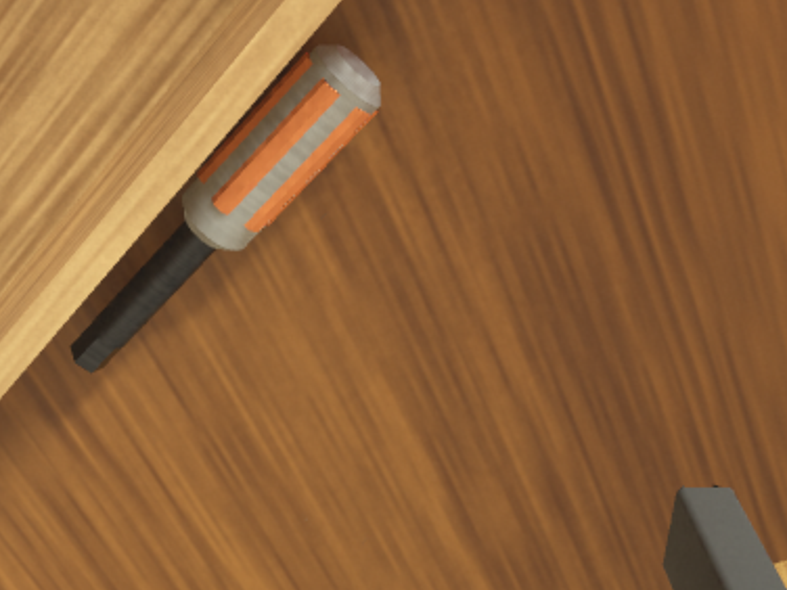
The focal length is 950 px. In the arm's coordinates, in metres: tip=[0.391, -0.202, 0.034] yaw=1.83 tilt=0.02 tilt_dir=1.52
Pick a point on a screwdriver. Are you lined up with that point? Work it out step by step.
Screwdriver: pixel (245, 187)
Spot straight below the gripper: (267, 190)
Offset right in the image ≈ -0.005 m
Offset up in the image ≈ 0.002 m
Image right, in the arm's axes = (cos(yaw), sin(yaw)) = (cos(1.83), sin(1.83)) = (-0.256, 0.967)
Image up, in the arm's axes = (-sin(yaw), cos(yaw)) = (-0.967, -0.256)
Move = offset right × image right + offset up × image up = -0.005 × (-0.256, 0.967) + 0.002 × (-0.967, -0.256) = (-0.001, -0.005) m
Target = tip + move = (0.391, -0.202) + (-0.001, -0.005) = (0.390, -0.207) m
Length of the move = √((-0.001)² + (-0.005)²) = 0.005 m
Lined up (within 0.02 m)? 0.005 < 0.02, so yes
